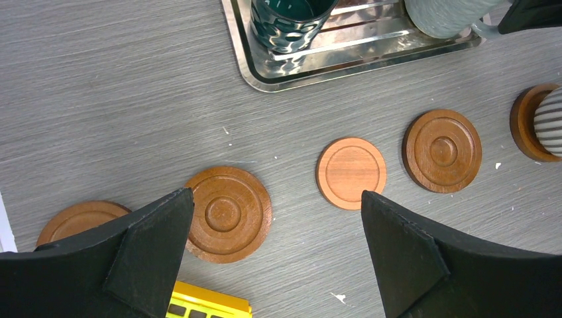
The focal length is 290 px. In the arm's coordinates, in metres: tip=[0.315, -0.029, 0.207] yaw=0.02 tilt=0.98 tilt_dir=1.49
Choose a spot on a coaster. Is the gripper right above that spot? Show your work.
Coaster: pixel (230, 223)
Spot straight below the gripper: (256, 191)
Gap right in the picture ~ -0.029 m
Gap up in the picture ~ -0.036 m
Picture right, in the arm's axes = (cos(yaw), sin(yaw)) = (cos(0.02), sin(0.02)) = (1.000, 0.020)
Picture up, in the arm's axes = (-sin(yaw), cos(yaw)) = (-0.020, 1.000)
Move = gap right * picture right + gap up * picture up = -0.029 * (1.000, 0.020) + (-0.036) * (-0.020, 1.000) = (-0.028, -0.037) m
New position = tip + move = (0.315, -0.029) + (-0.028, -0.037) = (0.287, -0.066) m
Length of the move = sqrt((-0.028)**2 + (-0.037)**2) = 0.046 m
Lined up (within 0.02 m)? 0.046 >= 0.02, so no
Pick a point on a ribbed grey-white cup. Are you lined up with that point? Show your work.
Ribbed grey-white cup: pixel (549, 110)
Spot straight below the gripper: (256, 191)
Gap right in the picture ~ 0.364 m
Gap up in the picture ~ 0.099 m
Picture right, in the arm's axes = (cos(yaw), sin(yaw)) = (cos(0.02), sin(0.02)) = (1.000, 0.020)
Picture up, in the arm's axes = (-sin(yaw), cos(yaw)) = (-0.020, 1.000)
Move = gap right * picture right + gap up * picture up = 0.364 * (1.000, 0.020) + 0.099 * (-0.020, 1.000) = (0.362, 0.106) m
New position = tip + move = (0.315, -0.029) + (0.362, 0.106) = (0.677, 0.077) m
Length of the move = sqrt(0.362**2 + 0.106**2) = 0.377 m
Lined up (within 0.02 m)? 0.377 >= 0.02, so no
